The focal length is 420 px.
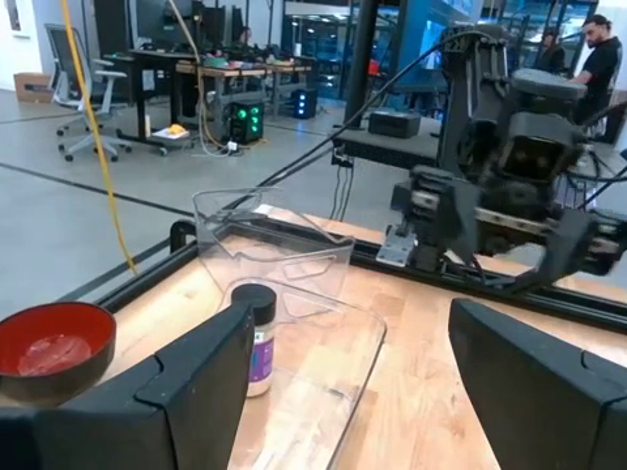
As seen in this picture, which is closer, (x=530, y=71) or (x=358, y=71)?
(x=530, y=71)

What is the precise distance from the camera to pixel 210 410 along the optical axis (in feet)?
0.246

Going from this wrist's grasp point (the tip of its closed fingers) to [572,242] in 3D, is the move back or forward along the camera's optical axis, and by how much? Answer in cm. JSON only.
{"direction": "forward", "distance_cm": 21.0}

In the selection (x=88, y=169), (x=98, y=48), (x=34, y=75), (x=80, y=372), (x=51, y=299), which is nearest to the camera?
(x=80, y=372)

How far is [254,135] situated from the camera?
496.2 centimetres

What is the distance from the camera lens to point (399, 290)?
0.681 metres

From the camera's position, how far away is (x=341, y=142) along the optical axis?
114.9 cm

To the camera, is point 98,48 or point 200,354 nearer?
point 200,354

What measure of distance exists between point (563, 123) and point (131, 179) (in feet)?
11.664

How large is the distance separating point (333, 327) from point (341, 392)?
4.73 inches

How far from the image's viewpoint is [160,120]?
4.528 m

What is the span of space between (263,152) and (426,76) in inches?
146.13

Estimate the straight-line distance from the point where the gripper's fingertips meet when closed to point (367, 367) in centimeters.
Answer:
42.1

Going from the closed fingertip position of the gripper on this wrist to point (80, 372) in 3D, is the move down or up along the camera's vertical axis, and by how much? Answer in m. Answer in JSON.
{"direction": "down", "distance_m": 0.103}

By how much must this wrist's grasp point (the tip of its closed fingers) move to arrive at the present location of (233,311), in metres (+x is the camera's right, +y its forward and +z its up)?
(-0.028, -0.011, 0.002)

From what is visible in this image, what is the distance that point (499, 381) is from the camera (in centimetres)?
8.2

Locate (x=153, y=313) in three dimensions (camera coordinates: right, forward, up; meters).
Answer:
(-0.210, 0.551, -0.104)

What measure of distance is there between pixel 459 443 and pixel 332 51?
18.239 ft

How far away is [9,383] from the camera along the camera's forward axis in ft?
1.141

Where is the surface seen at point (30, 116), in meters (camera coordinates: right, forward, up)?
(-3.356, 4.949, 1.401)

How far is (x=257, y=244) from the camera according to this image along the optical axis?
2.552ft

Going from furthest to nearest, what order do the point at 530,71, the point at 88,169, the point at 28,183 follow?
1. the point at 88,169
2. the point at 28,183
3. the point at 530,71

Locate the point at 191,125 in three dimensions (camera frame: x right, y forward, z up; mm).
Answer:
(-1336, 4612, 1190)

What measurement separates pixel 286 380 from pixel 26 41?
6513 mm

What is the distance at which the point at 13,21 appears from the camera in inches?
202.95

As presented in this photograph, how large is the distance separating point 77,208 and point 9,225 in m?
0.421

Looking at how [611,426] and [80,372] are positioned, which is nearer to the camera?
[611,426]
